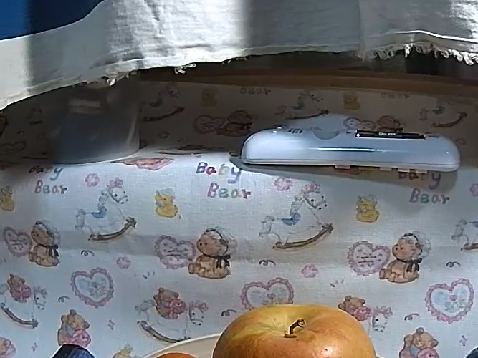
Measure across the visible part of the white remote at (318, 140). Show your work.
Real span ≈ 13.8 cm
Opposite edges: (245, 138), (456, 146)
Span in pixels = sqrt((456 - 245)^2 + (146 - 138)^2) = 211 px
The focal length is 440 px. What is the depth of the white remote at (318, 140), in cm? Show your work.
Distance from the camera = focal length * real span / span in pixels = 440 * 13.8 / 211 = 28.8 cm
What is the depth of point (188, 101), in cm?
39.9
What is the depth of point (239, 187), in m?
0.29
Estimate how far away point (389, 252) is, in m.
0.30
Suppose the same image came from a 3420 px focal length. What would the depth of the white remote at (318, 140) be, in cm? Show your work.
Distance from the camera = focal length * real span / span in pixels = 3420 * 13.8 / 211 = 223.7 cm
